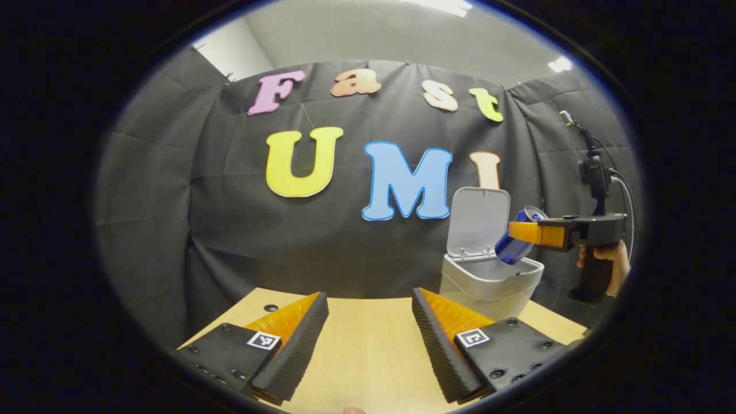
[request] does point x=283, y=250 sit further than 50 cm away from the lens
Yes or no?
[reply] Yes
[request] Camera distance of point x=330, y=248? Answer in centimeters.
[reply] 69.3
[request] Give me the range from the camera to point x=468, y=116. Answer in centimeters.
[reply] 73.6
